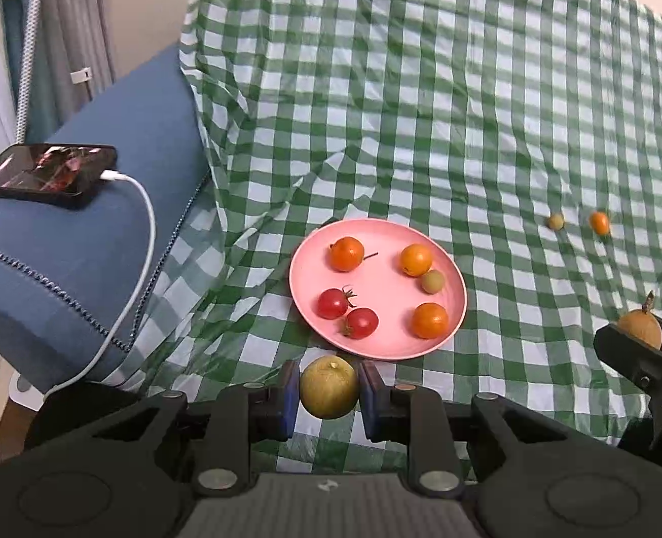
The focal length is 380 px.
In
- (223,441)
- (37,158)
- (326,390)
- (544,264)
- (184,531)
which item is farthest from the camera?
(544,264)

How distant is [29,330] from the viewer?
0.208m

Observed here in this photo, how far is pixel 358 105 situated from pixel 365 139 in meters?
0.070

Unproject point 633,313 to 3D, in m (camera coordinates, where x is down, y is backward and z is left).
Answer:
(0.021, -0.140, -0.149)

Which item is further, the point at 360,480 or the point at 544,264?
the point at 544,264

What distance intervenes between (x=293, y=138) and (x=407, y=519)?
607 millimetres

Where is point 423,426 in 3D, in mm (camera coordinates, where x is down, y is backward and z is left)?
(36, -79, -21)

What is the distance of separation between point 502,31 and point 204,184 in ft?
2.024

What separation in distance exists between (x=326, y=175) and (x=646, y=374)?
0.505 metres

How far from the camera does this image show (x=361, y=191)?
0.556m

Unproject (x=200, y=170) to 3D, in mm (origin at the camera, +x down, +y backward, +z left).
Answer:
(-128, -458, 169)

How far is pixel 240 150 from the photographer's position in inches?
21.92

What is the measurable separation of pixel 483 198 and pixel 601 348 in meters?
0.467

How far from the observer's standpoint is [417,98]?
61.1 cm

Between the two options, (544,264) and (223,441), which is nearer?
(223,441)

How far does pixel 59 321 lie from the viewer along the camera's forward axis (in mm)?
228

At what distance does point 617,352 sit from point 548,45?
717mm

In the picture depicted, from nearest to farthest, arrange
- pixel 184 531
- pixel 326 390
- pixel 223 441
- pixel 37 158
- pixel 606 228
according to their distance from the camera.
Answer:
pixel 184 531 < pixel 223 441 < pixel 326 390 < pixel 37 158 < pixel 606 228

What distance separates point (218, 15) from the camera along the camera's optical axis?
0.521 m

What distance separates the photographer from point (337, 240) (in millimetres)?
465

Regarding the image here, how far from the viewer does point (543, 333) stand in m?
0.406

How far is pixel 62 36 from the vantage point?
1.774 feet

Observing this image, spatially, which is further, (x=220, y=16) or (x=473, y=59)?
(x=473, y=59)
